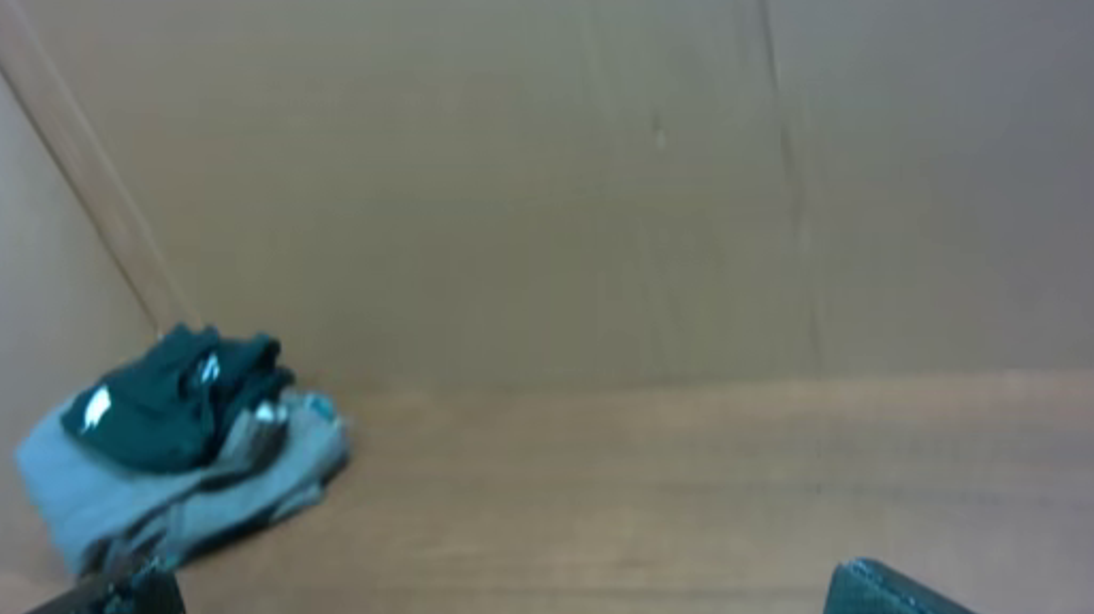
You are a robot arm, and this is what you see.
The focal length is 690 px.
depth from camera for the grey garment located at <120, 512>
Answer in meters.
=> 0.62 meters
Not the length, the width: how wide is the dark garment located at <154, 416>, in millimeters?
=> 193 millimeters
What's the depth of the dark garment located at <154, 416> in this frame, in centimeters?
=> 67 centimeters
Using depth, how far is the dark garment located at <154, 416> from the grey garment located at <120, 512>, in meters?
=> 0.09 meters
